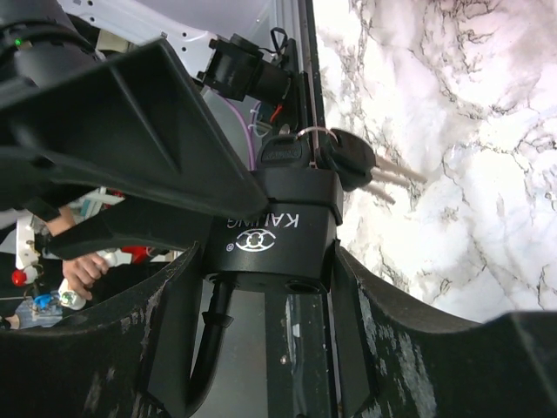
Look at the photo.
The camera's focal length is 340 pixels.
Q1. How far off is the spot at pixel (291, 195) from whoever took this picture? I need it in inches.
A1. 5.3in

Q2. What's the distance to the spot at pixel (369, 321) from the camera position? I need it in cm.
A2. 8.2cm

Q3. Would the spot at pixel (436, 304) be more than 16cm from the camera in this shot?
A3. yep

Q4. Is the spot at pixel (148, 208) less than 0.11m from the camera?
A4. nope

